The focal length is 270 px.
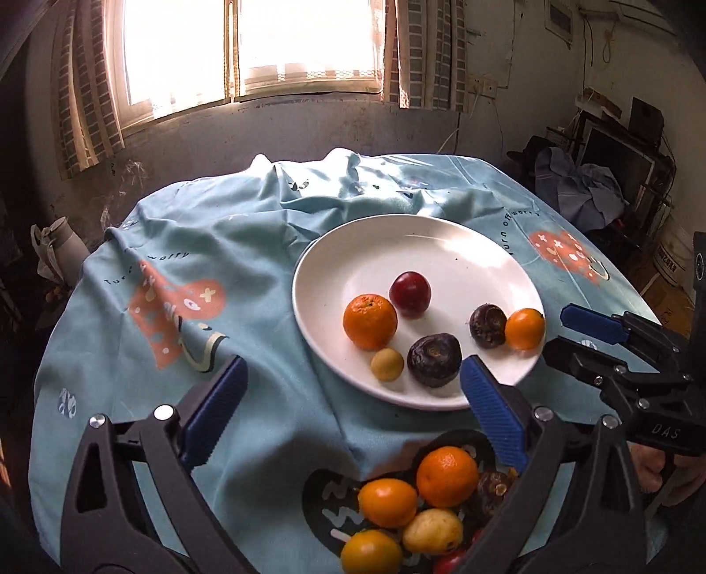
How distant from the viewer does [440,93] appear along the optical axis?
29.45 inches

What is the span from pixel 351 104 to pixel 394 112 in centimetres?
17.5

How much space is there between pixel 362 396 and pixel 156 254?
0.322 metres

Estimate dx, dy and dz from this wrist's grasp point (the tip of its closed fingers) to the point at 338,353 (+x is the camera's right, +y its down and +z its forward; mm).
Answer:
(-12, 24, 79)

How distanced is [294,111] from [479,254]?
0.864 meters

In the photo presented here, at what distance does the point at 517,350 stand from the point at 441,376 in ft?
0.272

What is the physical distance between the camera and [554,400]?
0.611ft

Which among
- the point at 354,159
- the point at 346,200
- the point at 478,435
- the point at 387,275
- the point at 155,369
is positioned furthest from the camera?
the point at 354,159

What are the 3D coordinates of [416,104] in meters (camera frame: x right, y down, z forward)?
(0.202, -0.562, 0.724)

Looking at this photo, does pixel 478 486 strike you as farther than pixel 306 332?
No

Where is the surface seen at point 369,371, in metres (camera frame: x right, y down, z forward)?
(0.013, 0.073, 0.207)

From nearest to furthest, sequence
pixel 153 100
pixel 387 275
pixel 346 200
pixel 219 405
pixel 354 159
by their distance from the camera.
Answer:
pixel 219 405
pixel 387 275
pixel 346 200
pixel 354 159
pixel 153 100

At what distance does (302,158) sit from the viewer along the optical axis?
96.5cm

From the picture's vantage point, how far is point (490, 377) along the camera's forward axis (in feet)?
0.295

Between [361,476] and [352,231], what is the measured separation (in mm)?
259

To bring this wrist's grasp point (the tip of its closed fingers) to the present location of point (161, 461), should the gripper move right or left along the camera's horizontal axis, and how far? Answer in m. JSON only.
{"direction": "left", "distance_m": 0.047}

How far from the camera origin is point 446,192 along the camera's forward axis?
1.366ft

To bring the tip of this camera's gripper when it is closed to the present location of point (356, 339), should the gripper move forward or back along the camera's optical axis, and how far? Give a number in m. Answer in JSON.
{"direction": "forward", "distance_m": 0.087}

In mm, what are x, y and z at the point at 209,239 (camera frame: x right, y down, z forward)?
(-171, -48, 289)

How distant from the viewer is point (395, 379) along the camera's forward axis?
0.200m

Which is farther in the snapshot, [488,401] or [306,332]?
[306,332]

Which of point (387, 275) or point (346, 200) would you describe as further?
point (346, 200)

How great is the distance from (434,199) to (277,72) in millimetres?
784

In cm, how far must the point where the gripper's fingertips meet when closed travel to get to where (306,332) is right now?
8.4

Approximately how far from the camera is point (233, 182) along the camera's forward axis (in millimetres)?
484

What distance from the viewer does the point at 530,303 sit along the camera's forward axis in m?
0.242

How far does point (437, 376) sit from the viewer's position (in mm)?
186
